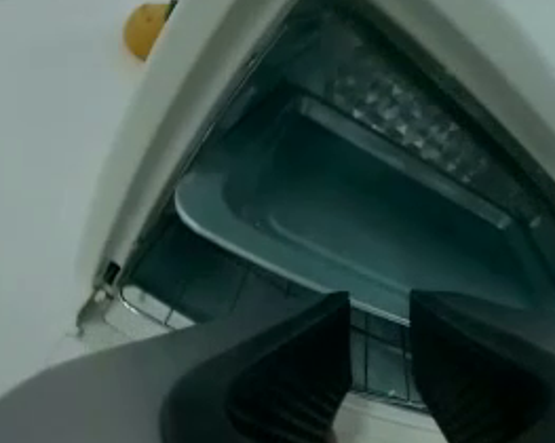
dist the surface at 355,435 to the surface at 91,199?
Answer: The distance is about 0.235 meters.
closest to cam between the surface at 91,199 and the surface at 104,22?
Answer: It looks like the surface at 91,199 is nearer.
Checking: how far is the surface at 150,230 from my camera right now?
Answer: Around 0.198 meters.
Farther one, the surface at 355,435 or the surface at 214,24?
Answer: The surface at 355,435 lies farther out.
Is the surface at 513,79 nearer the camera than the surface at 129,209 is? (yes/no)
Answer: Yes.
